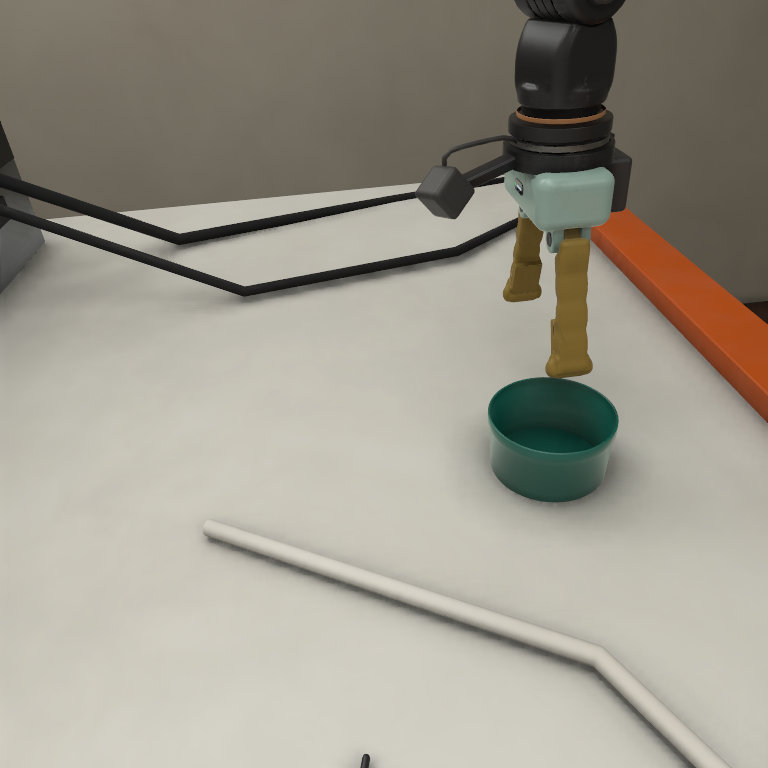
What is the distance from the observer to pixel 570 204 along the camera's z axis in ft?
1.29

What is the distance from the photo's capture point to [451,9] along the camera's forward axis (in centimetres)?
164.8

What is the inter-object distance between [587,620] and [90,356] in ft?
1.71

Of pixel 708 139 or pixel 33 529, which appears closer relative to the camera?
pixel 33 529

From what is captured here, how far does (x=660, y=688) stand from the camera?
13.16 inches

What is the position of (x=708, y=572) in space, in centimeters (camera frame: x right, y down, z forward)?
(19.5, 11.3, 39.1)

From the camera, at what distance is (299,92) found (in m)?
1.72

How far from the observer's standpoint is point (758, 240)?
2.11 meters

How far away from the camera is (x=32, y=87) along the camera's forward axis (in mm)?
1648

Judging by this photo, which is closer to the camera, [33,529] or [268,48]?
[33,529]

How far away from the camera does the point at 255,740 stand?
326 mm

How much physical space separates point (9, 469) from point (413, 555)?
1.086 ft

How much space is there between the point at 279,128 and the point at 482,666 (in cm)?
168.3

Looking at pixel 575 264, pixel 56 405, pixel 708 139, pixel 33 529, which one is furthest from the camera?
pixel 708 139

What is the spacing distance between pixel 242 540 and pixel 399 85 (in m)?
1.60

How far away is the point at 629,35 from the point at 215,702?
1.91 m

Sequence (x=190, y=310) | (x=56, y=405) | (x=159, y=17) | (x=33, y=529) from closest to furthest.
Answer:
1. (x=33, y=529)
2. (x=56, y=405)
3. (x=190, y=310)
4. (x=159, y=17)

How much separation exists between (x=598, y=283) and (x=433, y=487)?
363 millimetres

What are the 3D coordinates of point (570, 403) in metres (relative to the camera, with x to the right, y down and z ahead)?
(0.140, 0.015, 0.489)

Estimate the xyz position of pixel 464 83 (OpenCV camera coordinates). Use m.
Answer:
(0.217, -0.809, 1.750)

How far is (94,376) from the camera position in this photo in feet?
2.02

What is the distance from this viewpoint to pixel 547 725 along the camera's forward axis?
0.32 metres

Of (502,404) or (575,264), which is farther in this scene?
(502,404)
